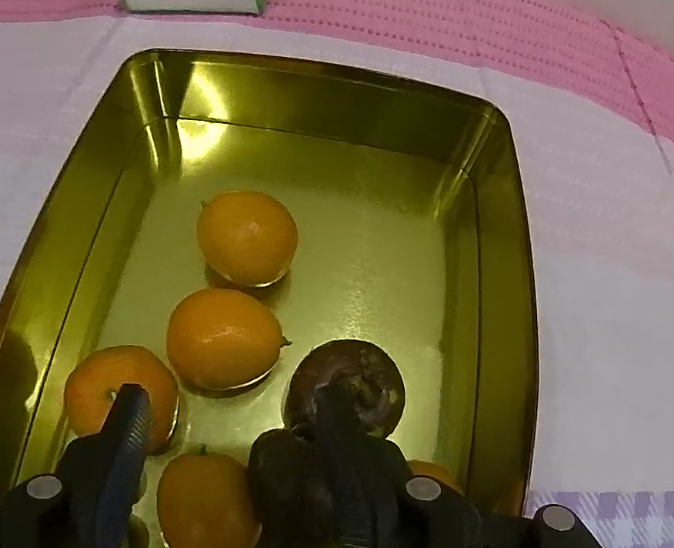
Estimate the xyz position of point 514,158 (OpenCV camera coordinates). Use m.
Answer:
(0.075, -0.046, 0.183)

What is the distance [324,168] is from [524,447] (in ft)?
0.498

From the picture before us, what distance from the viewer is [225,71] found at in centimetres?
19.6

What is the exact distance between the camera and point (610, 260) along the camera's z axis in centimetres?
23.0

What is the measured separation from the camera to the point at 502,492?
13.9 centimetres

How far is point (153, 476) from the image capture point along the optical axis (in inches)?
6.08

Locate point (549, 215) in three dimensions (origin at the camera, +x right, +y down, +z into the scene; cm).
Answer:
(11.6, -3.0, 23.6)

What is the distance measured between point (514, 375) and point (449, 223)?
8.8cm

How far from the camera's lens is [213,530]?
0.410 ft

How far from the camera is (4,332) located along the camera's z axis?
0.125 m

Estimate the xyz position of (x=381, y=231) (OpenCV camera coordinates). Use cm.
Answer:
(2.0, -1.9, 21.3)

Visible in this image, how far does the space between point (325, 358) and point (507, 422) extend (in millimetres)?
69

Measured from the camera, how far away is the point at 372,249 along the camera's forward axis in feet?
0.684

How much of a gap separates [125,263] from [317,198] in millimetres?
91

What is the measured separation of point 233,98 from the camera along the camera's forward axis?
0.693 ft

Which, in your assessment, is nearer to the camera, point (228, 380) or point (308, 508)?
point (308, 508)

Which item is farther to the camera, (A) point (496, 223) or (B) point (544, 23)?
(B) point (544, 23)

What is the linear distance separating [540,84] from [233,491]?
301mm

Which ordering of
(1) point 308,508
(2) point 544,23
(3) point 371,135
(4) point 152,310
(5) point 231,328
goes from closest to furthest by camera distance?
(1) point 308,508, (5) point 231,328, (4) point 152,310, (3) point 371,135, (2) point 544,23

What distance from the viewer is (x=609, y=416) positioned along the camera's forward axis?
0.192 meters

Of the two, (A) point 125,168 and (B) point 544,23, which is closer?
(A) point 125,168

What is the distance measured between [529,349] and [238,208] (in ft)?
0.375

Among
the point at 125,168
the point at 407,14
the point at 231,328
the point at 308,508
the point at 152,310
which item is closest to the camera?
the point at 308,508
